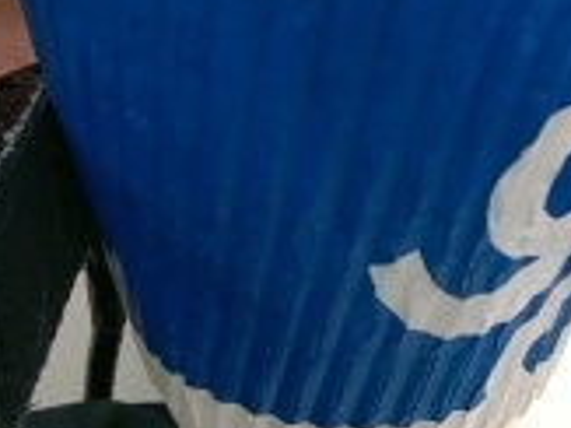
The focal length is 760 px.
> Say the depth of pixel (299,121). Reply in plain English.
I'd estimate 7.1 cm.
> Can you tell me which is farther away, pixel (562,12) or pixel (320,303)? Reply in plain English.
Pixel (320,303), I'd say.
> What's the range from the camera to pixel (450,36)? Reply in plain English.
Approximately 6.5 cm.
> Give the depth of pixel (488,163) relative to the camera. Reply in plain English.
I'd say 7.5 cm.
